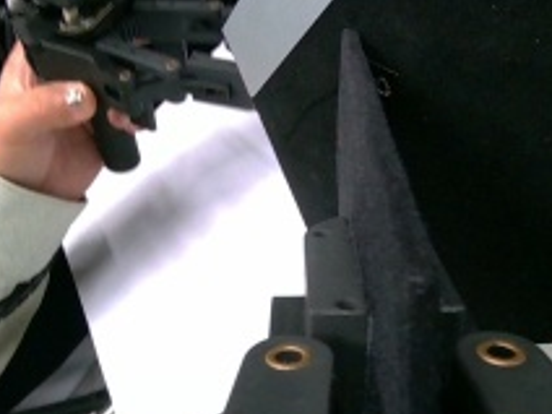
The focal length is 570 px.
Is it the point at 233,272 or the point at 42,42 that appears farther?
the point at 233,272

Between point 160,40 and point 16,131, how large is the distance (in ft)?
0.298

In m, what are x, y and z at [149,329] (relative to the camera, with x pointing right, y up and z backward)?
(-0.072, -0.071, -0.329)

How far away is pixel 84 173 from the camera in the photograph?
35.2 cm

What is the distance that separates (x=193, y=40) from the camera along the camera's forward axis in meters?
0.325

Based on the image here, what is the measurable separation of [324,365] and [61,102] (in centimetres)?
24.9

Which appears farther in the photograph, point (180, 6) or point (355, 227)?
point (180, 6)

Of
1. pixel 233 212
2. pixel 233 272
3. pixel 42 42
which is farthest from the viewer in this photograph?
pixel 233 212

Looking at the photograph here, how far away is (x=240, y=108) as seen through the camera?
283mm

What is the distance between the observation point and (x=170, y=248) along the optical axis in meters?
0.366

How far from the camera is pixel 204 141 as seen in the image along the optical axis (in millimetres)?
423

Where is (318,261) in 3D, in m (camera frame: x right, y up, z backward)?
(0.007, -0.009, -0.092)

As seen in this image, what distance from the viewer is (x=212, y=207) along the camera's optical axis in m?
0.364

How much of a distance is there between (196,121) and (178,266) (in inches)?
5.64

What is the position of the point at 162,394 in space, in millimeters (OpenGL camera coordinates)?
(-57, -96, -290)

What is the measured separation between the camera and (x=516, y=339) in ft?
0.234

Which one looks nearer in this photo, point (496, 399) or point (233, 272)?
point (496, 399)

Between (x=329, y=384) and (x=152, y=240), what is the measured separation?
1.088 feet

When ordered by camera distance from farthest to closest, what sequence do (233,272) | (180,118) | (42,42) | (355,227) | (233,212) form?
(180,118)
(233,212)
(233,272)
(42,42)
(355,227)

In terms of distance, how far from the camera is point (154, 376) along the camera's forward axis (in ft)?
0.993

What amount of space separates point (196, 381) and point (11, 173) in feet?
0.499

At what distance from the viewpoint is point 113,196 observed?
1.517 ft

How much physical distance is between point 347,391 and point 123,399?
259 millimetres
